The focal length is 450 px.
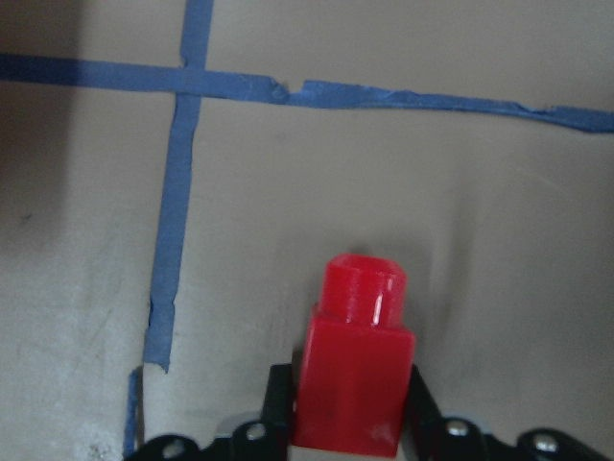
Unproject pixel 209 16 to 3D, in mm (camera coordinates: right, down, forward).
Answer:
(-37, -79, 165)

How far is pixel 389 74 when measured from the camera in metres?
0.16

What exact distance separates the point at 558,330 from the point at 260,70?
0.14 meters

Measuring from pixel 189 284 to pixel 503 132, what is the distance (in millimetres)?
126

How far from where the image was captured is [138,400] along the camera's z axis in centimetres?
16.5

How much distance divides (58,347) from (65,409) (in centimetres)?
2.3

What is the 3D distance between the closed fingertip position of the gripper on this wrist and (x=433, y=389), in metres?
0.03

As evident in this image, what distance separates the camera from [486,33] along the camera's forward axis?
161 millimetres

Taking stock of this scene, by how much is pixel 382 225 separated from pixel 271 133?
53 mm

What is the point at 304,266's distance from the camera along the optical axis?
16.3 centimetres

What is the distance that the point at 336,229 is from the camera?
0.532 feet

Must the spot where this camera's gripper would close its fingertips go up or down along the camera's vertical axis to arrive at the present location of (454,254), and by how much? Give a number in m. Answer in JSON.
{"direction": "up", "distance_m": 0.049}

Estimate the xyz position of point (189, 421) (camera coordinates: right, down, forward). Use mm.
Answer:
(-44, 70, 164)

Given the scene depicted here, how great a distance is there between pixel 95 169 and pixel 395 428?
13.7 centimetres

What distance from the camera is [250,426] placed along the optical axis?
0.11 meters

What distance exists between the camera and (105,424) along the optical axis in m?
0.17

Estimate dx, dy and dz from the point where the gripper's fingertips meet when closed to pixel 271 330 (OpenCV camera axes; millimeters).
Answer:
(-25, -21, 3)

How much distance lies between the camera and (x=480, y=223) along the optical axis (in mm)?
160

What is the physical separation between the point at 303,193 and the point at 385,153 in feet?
0.11

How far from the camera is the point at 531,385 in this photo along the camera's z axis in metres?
0.16

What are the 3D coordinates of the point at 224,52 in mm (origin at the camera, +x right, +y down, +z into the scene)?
(-31, -66, 165)

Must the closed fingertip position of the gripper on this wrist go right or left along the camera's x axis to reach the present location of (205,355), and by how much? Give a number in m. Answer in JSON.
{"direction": "left", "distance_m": 0.050}
